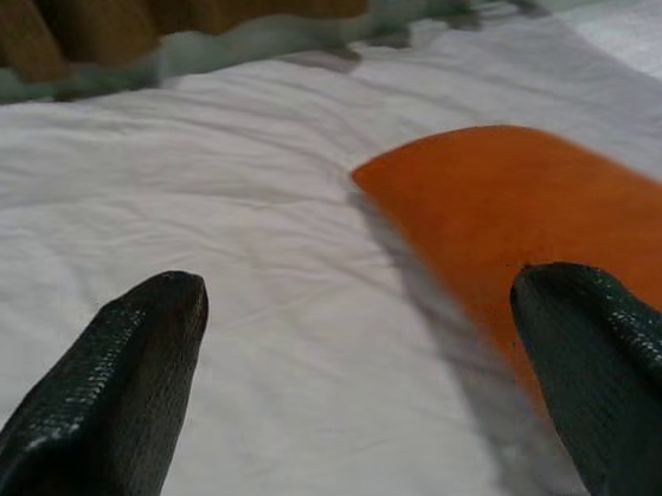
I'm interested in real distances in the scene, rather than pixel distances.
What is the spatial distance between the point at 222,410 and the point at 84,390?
1.136 ft

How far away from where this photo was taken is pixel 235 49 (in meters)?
0.895

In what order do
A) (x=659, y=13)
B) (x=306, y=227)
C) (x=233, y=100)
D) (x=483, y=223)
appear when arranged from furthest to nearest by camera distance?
(x=659, y=13) > (x=233, y=100) > (x=306, y=227) > (x=483, y=223)

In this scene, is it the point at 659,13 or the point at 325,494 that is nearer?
the point at 325,494

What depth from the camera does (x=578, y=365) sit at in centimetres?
7.7

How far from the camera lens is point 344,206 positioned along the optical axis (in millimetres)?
574

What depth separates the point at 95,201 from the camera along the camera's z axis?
619 millimetres

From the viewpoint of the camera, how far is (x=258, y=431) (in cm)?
36.7

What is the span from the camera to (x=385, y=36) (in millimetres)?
942

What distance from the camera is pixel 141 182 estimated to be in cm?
64.6

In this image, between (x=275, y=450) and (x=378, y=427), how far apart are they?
3.09 inches

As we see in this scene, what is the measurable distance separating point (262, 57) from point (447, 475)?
814 mm

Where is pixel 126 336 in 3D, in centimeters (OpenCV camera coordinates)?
(-3.0, 1.3, 7.0)

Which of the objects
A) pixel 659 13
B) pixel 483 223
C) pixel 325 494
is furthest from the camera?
pixel 659 13

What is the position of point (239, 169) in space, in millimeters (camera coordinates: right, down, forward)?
(-124, -106, 652)

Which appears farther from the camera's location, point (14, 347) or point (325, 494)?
point (14, 347)

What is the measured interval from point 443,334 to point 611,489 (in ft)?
1.162

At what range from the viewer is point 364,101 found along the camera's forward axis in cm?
77.8

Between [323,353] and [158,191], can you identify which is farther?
[158,191]

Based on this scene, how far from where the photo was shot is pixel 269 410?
380 millimetres

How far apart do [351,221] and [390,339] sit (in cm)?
17.3

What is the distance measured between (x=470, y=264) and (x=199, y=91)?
652 mm

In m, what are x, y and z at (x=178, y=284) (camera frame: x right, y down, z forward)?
(-0.029, 0.007, 0.091)
